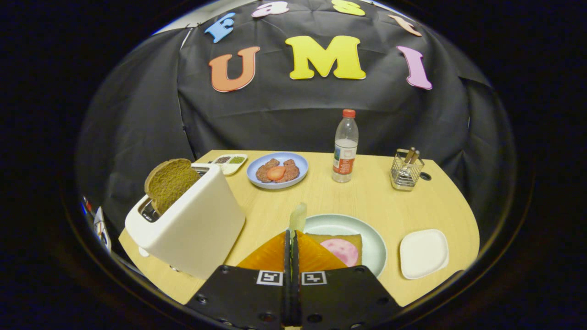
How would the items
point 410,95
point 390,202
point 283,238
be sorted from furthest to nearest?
1. point 410,95
2. point 390,202
3. point 283,238

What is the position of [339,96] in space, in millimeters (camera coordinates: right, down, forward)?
(197, -386, 602)

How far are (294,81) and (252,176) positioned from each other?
538 millimetres

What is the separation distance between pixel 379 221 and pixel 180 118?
1.141 meters

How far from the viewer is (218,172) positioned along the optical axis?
227mm

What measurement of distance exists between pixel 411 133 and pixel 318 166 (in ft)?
1.931

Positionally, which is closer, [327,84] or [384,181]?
[384,181]

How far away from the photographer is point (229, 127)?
75.0 centimetres

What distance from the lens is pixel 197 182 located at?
18.7 cm

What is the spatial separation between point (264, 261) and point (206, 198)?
161mm

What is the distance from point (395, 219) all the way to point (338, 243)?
17.1cm

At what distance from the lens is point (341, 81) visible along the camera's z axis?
1.834ft

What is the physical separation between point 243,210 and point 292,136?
20.41 inches

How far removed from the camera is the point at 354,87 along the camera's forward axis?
1.839 ft

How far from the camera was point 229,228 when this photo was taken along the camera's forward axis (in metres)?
0.238

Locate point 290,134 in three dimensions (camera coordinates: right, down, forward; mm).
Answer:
(-38, -193, 745)

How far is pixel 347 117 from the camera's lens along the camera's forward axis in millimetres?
343

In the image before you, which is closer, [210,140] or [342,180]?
[342,180]

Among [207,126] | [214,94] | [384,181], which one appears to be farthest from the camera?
[207,126]

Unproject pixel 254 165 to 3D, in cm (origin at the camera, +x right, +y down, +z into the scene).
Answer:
(-15.9, -0.8, 52.4)

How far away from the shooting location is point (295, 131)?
73.2cm

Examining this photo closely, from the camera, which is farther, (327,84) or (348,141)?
(327,84)

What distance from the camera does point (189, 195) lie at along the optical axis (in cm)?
15.9
